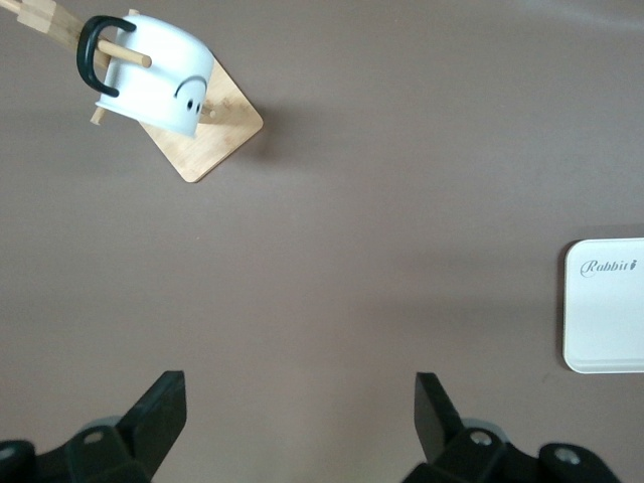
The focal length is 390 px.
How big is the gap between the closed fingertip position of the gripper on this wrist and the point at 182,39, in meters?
0.320

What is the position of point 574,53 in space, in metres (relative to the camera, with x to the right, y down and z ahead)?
(0.384, -0.296, 0.596)

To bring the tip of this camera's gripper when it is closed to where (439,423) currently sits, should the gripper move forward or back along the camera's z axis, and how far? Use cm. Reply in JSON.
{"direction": "back", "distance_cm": 4.9}

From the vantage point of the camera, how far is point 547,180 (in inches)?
24.25

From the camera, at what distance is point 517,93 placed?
0.605 metres

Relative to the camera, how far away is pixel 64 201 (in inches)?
25.71

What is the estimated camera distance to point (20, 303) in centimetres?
67.3

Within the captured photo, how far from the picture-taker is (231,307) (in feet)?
2.161

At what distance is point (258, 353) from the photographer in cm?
66.5

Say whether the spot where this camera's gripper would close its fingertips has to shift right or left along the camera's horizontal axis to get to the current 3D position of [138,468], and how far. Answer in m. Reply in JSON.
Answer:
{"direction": "left", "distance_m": 0.035}

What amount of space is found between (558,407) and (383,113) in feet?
1.868

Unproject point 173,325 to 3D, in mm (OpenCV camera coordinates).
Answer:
(-260, 137, 666)

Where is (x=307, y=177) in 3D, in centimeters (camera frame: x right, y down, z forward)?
(-2.9, -11.0, 63.2)

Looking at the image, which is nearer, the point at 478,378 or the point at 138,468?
the point at 138,468

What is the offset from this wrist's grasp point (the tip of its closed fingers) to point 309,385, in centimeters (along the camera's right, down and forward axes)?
(-1.7, 17.8, 50.3)

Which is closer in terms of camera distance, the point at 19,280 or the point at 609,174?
the point at 609,174

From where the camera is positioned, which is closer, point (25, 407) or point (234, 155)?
point (234, 155)

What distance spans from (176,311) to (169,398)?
565 mm

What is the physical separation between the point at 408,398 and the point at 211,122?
561 mm

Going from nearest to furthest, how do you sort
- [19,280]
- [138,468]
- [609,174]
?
[138,468], [609,174], [19,280]

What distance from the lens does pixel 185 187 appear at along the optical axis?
2.105 ft

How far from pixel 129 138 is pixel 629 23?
80.0 cm

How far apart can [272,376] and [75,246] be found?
0.403 m

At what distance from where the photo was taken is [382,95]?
61.4cm

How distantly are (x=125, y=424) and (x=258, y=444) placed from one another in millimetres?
639

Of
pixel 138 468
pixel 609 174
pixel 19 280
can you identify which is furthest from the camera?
pixel 19 280

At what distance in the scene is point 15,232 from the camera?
66.1 centimetres
